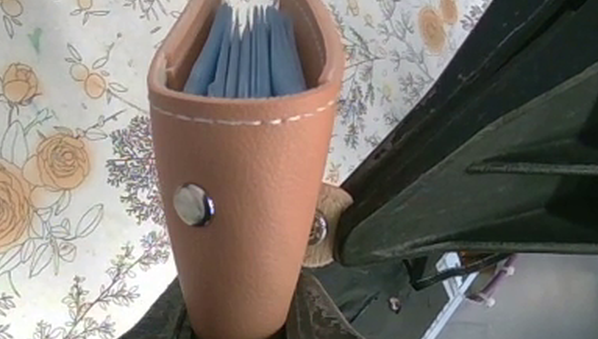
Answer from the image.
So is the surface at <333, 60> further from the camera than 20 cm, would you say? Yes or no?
no

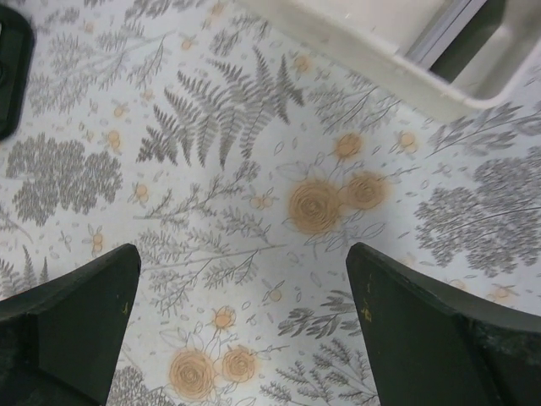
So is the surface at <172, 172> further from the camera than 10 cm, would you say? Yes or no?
yes

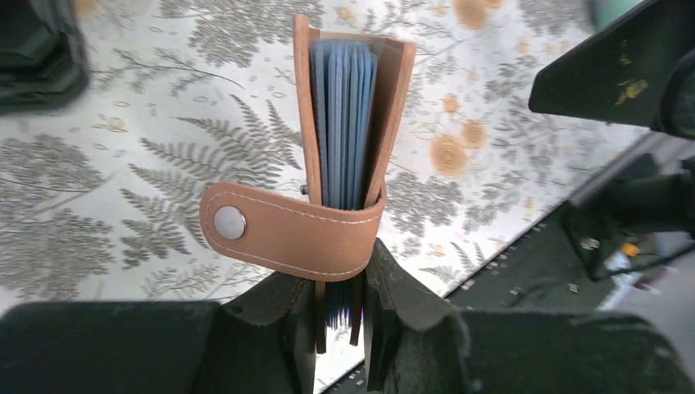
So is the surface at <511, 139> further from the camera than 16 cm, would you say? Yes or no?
yes

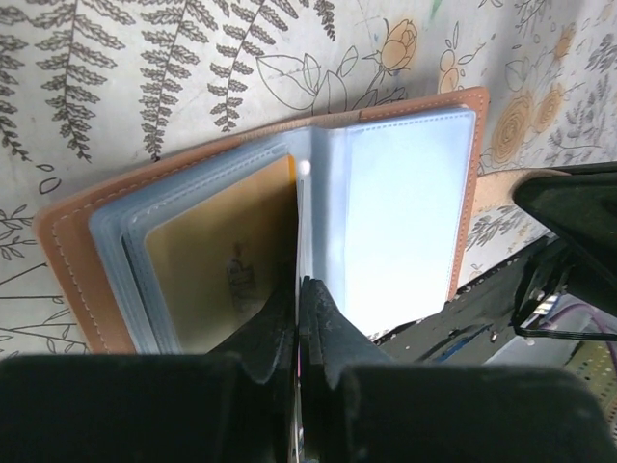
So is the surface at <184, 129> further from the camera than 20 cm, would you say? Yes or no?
no

